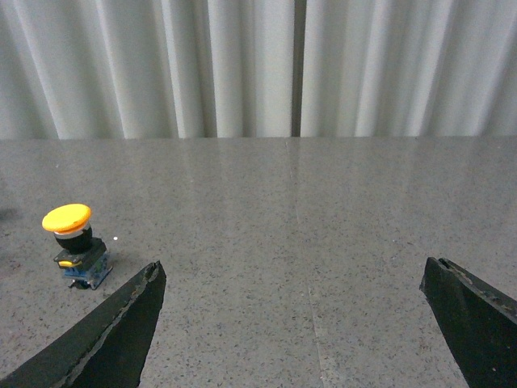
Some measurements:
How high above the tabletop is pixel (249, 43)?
17.7 cm.
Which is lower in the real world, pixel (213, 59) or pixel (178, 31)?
Pixel (213, 59).
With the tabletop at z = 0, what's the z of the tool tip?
16.3 cm.
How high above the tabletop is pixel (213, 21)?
21.7 cm.
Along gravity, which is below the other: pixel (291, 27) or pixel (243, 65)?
Pixel (243, 65).
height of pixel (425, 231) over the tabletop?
0.0 cm.
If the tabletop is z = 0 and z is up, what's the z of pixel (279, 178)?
0.0 cm.
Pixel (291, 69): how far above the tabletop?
13.1 cm.
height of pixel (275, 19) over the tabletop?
21.9 cm.
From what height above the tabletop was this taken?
23.4 cm.
